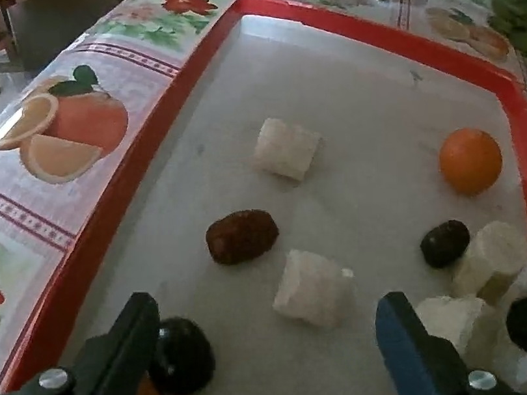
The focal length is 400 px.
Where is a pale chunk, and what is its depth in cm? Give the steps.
Location: (315, 289)
Endpoints: (305, 322), (325, 257)
Apparent size = √((325 - 305)² + (322 - 257)²) = 68 px
Real size ≈ 2.5 cm
Distance from the camera = focal length × real size / apparent size = 400 × 2.5 / 68 = 14.7 cm
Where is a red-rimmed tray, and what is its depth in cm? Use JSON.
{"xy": [167, 110], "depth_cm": 18.6}
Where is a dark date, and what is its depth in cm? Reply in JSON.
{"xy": [181, 357], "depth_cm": 12.3}
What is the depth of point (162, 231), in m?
0.171
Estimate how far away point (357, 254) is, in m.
0.173
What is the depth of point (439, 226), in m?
0.170
